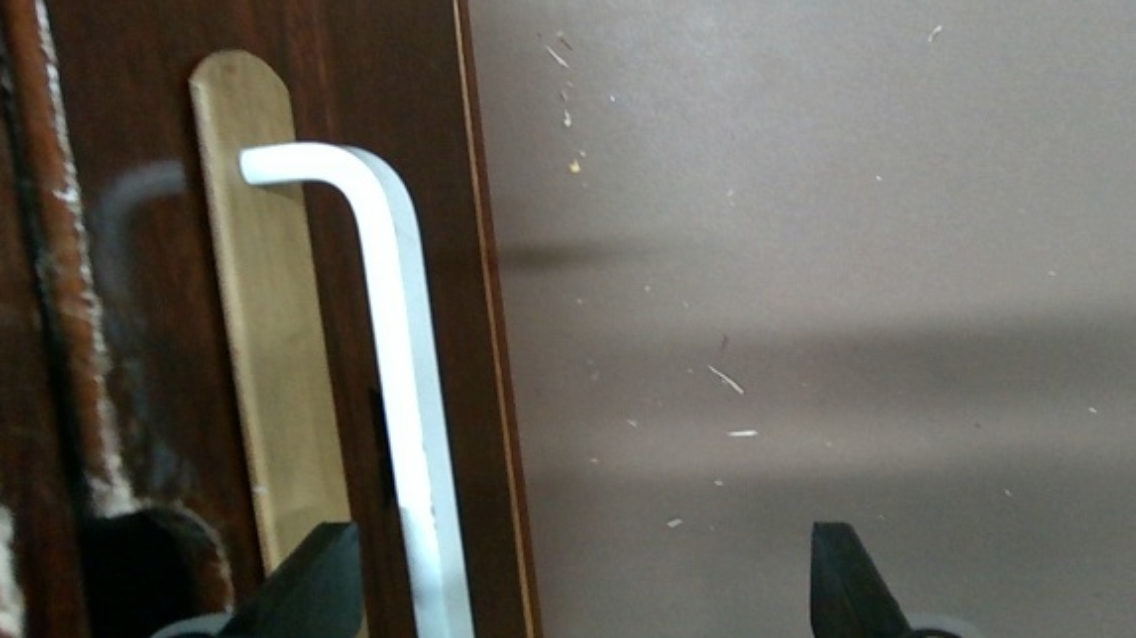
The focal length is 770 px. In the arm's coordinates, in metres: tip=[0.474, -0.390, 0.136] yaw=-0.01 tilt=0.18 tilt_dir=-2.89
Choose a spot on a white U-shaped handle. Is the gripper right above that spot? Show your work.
White U-shaped handle: at (401, 367)
Spot straight below the gripper: (673, 362)
Offset right in the picture ≈ -0.033 m
Offset up in the picture ≈ 0.042 m
Picture right, in the arm's axes = (cos(yaw), sin(yaw)) = (cos(-0.01), sin(-0.01)) = (1.000, -0.010)
Picture up, in the arm's axes = (-sin(yaw), cos(yaw)) = (0.010, 1.000)
Move = offset right × picture right + offset up × picture up = -0.033 × (1.000, -0.010) + 0.042 × (0.010, 1.000) = (-0.033, 0.042) m
New position = tip + move = (0.474, -0.390) + (-0.033, 0.042) = (0.441, -0.348) m
Length of the move = √((-0.033)² + 0.042²) = 0.053 m
Lined up (within 0.02 m)? 0.053 ≥ 0.02, so no
